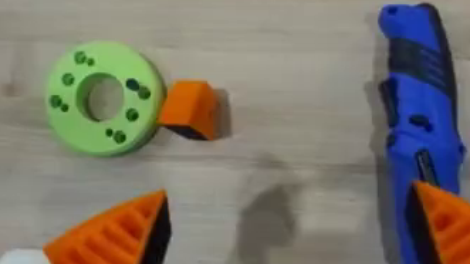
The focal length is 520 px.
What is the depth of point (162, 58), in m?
0.42
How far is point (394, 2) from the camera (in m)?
0.41
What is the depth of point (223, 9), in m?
0.41
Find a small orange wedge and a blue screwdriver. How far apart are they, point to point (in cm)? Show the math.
Small orange wedge: pixel (192, 110), depth ≈ 33.2 cm
Blue screwdriver: pixel (423, 94), depth ≈ 36.6 cm
Difference in the image plane ≈ 15.8 cm
Depth difference = 36.6 − 33.2 = 3.4 cm
Straight-line distance = √(difference in the image plane² + depth difference²) = √(15.8² + 3.4²) = 16.2 cm
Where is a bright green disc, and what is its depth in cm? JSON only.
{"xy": [105, 97], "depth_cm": 41.5}
